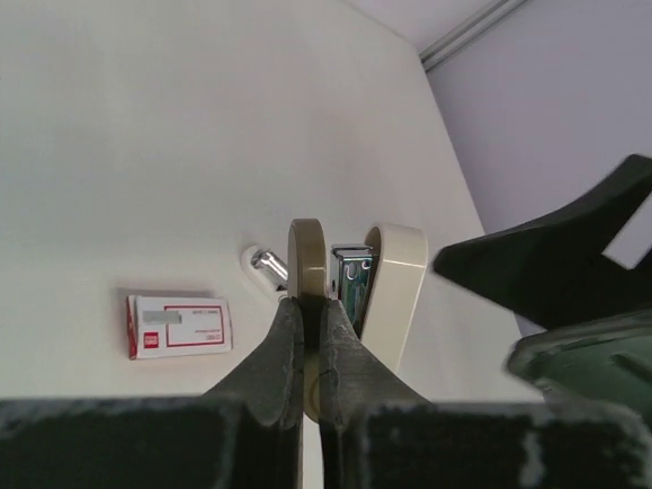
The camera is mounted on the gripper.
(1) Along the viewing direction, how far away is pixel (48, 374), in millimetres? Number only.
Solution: 258
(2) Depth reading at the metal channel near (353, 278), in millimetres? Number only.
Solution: 145
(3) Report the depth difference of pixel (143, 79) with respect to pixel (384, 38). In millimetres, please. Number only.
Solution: -391
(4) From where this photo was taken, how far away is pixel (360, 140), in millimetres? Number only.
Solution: 598
